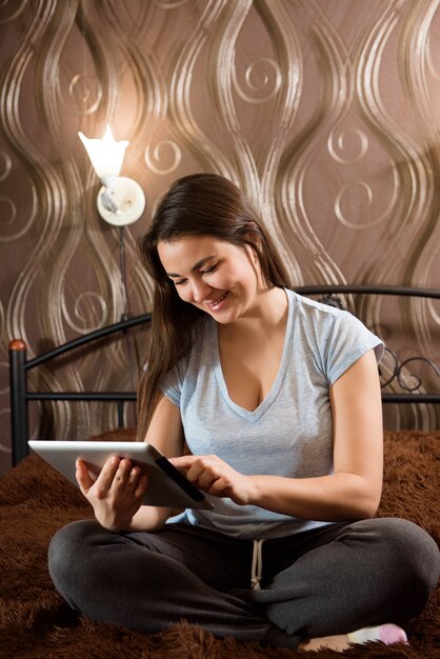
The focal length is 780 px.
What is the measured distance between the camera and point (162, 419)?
154cm

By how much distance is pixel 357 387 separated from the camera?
1379 mm

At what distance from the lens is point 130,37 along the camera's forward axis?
2676mm

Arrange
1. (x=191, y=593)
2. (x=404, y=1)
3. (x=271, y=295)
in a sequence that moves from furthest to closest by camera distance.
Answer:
(x=404, y=1) > (x=271, y=295) > (x=191, y=593)

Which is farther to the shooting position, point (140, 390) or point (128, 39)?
point (128, 39)

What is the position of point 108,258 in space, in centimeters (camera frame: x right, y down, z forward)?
(-38, -25, 272)

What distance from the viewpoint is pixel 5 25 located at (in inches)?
110

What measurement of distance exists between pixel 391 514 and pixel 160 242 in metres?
0.82

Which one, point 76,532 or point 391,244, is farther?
point 391,244

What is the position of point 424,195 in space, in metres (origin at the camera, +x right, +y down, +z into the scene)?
(0.63, -0.41, 2.41)

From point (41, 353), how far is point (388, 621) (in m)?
1.88

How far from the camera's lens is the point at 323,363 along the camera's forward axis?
1.45m

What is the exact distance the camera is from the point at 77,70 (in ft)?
9.02

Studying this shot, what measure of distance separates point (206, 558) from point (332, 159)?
150 centimetres

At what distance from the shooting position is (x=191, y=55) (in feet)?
8.64

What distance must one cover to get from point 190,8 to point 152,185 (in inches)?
23.5

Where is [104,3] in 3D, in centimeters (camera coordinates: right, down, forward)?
(-40, -112, 270)

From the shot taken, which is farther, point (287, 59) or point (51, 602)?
point (287, 59)

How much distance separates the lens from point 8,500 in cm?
212

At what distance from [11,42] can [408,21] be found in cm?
139

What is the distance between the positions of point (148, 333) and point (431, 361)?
0.93m

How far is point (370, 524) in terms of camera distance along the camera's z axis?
1.25m

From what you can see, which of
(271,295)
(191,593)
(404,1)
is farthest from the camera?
(404,1)
